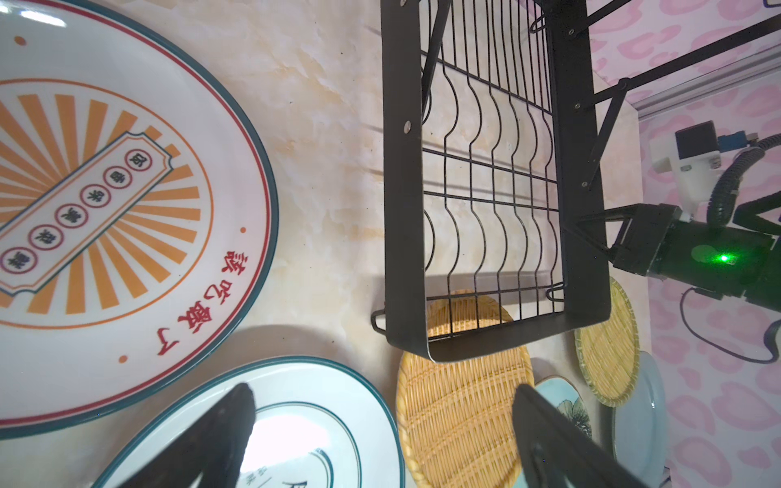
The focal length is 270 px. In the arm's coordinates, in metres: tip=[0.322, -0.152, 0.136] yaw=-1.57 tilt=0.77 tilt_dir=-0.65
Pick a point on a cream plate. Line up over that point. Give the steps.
Cream plate: pixel (139, 192)
Where the gripper would land: (288, 337)
Gap right in the picture ~ -0.091 m
Gap up in the picture ~ 0.089 m
Picture right, in the arm's axes = (cos(yaw), sin(yaw)) = (cos(-1.57), sin(-1.57)) = (0.001, -1.000)
Picture up, in the arm's axes = (-sin(yaw), cos(yaw)) = (1.000, 0.001)
Move = gap right * picture right + gap up * picture up = -0.091 * (0.001, -1.000) + 0.089 * (1.000, 0.001) = (0.089, 0.091) m
Target = tip + move = (0.322, -0.152) + (0.089, 0.091) = (0.411, -0.061) m
Length of the move = sqrt(0.089**2 + 0.091**2) = 0.127 m
Lined up before moving (within 0.02 m)? 0.127 >= 0.02, so no
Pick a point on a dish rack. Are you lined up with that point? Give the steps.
Dish rack: pixel (492, 184)
Where the gripper would land: (288, 337)
Gap right in the picture ~ 0.228 m
Gap up in the picture ~ 0.146 m
Picture right, in the arm's axes = (cos(yaw), sin(yaw)) = (cos(-1.57), sin(-1.57)) = (0.001, -1.000)
Picture up, in the arm's axes = (-sin(yaw), cos(yaw)) = (1.000, 0.001)
Move = gap right * picture right + gap up * picture up = 0.228 * (0.001, -1.000) + 0.146 * (1.000, 0.001) = (0.146, -0.228) m
Target = tip + move = (0.322, -0.152) + (0.146, -0.228) = (0.468, -0.380) m
Length of the move = sqrt(0.146**2 + (-0.228)**2) = 0.271 m
Lined up (within 0.02 m)? 0.271 >= 0.02, so no
